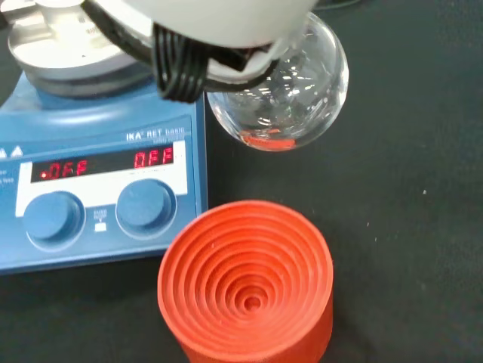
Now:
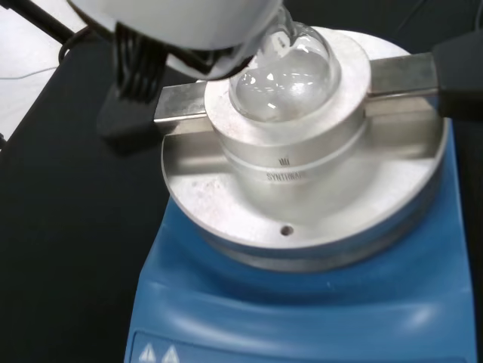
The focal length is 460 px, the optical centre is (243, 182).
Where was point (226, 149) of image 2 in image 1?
[49, 24]
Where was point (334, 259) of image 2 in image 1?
[119, 80]
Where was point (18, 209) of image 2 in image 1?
out of view
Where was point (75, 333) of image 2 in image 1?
out of view
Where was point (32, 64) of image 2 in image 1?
out of view
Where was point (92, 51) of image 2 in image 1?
out of view
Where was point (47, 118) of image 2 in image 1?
out of view
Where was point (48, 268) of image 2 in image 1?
out of view
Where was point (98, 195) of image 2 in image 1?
out of view
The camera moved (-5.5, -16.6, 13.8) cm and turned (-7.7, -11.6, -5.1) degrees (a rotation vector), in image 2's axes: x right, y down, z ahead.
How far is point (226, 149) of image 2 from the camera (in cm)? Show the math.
Match in image 1: (49, 24)
Lens distortion: small
With the camera's turn undone = (49, 24) rotated by (7.7, 11.6, 5.1) degrees = (161, -50)
Disparity in y = -50 − 149 = -199 px
Pixels from centre = -50 − 182 = -232 px
Depth = (focal length × move down − pixels from centre × move ahead) / disparity = (460 × (-16.6) − (-232) × 13.8) / (-199) = (-7636 − (-3201.6)) / (-199) = -4434.4 / (-199) = 22.3 cm
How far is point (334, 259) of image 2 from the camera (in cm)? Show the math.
Match in image 1: (119, 80)
Lens distortion: small
With the camera's turn undone = (119, 80) rotated by (7.7, 11.6, 5.1) degrees = (224, 10)
Disparity in y = 10 − 259 = -249 px
Pixels from centre = 10 − 182 = -172 px
Depth = (focal length × move down − pixels from centre × move ahead) / disparity = (460 × (-16.6) − (-172) × 13.8) / (-249) = (-7636 − (-2373.6)) / (-249) = -5262.4 / (-249) = 21.1 cm
